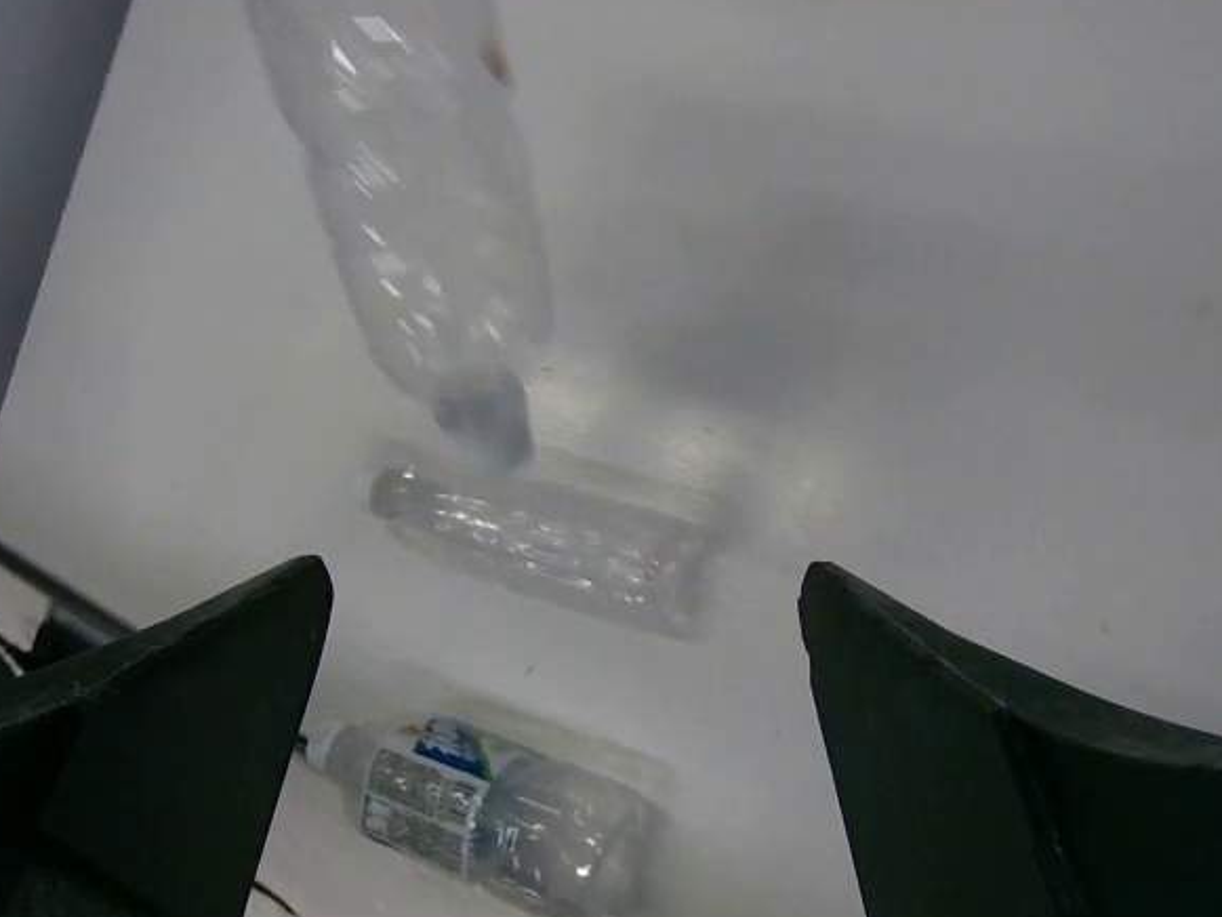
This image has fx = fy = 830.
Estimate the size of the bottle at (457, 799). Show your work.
True span ≈ 20.7 cm
Edges: (310, 738), (640, 875)
Apparent span = √((640 − 310)² + (875 − 738)²) = 357 px
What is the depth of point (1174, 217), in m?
0.376
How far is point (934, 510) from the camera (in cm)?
40.6
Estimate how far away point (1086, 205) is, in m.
0.391
